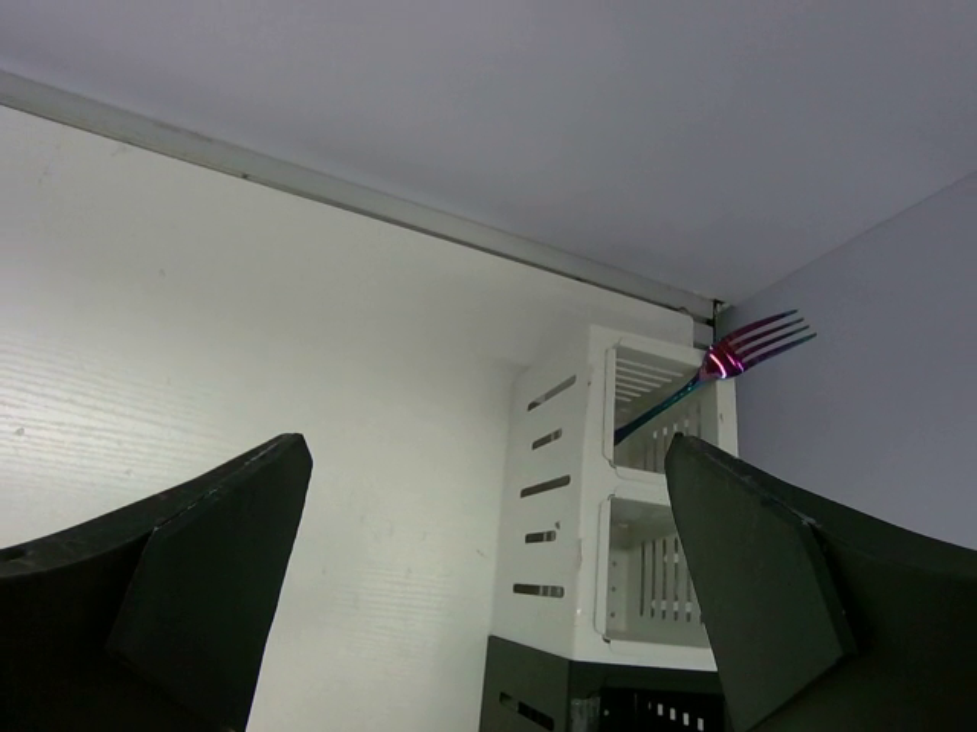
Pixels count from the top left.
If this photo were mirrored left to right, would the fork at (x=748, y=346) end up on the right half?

No

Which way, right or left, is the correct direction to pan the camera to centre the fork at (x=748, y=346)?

Right

